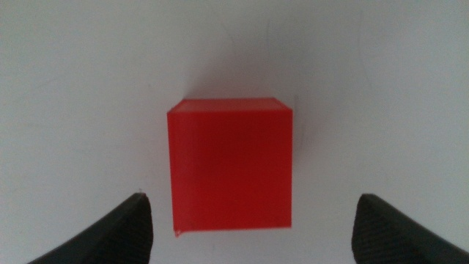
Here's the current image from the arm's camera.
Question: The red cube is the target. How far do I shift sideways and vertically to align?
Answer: left: 0.007 m; up: 0.015 m

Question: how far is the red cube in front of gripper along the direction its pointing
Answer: 0.014 m

